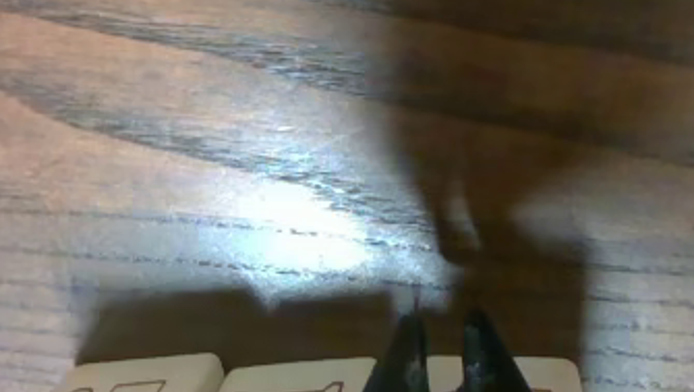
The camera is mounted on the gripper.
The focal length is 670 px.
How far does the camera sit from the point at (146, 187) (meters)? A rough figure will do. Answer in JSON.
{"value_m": 0.12}
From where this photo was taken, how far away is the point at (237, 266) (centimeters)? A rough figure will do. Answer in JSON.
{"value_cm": 12}
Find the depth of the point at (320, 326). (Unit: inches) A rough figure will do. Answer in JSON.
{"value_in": 5}
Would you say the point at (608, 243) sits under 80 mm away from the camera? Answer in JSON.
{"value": false}
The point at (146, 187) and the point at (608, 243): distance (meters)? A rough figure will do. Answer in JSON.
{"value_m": 0.08}
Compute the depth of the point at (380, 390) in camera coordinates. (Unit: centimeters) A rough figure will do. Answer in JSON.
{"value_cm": 7}
